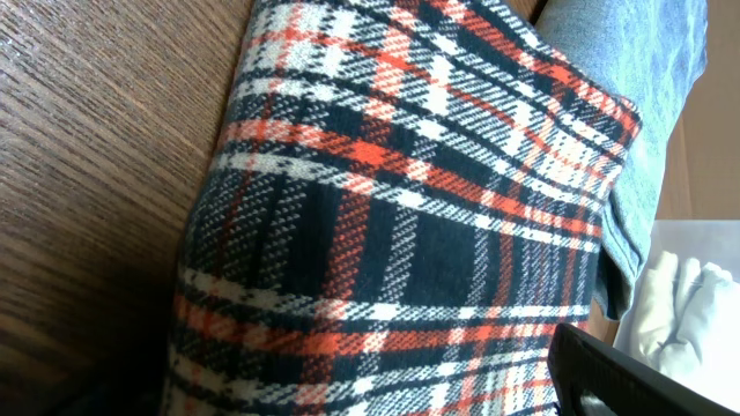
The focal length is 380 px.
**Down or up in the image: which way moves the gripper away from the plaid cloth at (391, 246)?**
down

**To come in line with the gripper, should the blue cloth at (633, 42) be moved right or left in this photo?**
left

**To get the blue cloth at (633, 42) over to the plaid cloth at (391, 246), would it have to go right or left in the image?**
left

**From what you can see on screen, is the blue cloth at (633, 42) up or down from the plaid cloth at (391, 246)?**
up

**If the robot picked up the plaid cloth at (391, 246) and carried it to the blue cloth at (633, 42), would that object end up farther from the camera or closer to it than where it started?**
farther

